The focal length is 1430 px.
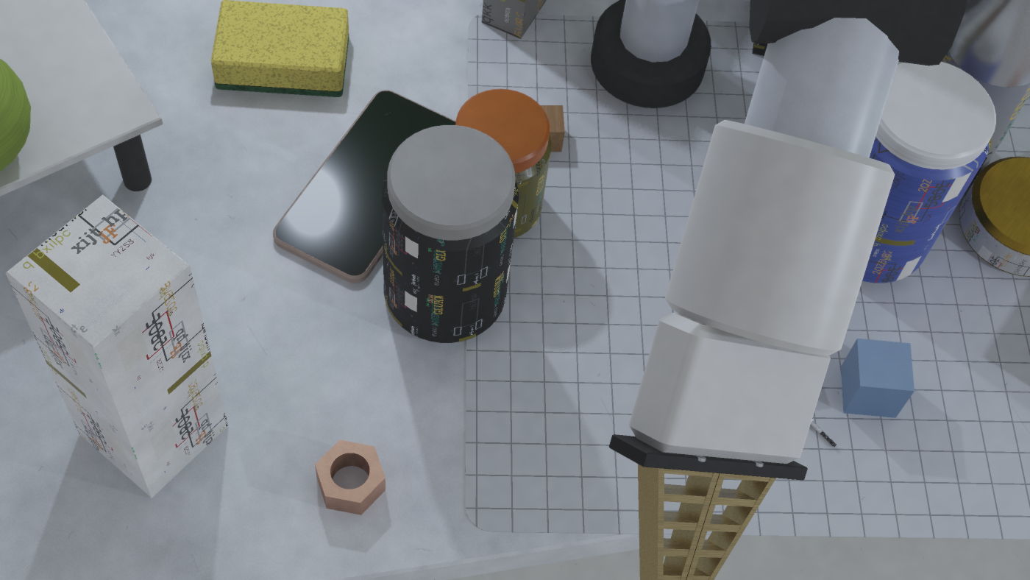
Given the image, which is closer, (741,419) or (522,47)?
(741,419)

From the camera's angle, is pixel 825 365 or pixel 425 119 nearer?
pixel 825 365

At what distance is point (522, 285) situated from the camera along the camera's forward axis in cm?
98.1

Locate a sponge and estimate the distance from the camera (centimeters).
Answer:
(280, 48), 103.1 centimeters

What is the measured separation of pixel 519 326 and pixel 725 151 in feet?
1.393

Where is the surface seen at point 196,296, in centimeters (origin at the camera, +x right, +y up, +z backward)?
(-17.2, -0.3, -77.0)

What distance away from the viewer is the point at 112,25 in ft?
3.518

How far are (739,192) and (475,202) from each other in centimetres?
31.7

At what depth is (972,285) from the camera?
1.007 m

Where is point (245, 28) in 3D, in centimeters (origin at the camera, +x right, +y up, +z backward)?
(-19.6, 19.0, -103.9)

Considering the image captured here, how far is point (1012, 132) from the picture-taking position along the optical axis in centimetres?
108.0

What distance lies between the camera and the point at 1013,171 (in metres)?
1.017

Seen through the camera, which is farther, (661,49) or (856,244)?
(661,49)

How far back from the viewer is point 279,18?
1046 mm

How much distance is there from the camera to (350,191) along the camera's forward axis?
1.001m

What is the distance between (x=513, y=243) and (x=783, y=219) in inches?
18.51

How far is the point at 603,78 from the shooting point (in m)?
1.061

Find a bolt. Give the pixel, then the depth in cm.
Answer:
(822, 433), 93.6 cm

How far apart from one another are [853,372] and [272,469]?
0.380 meters
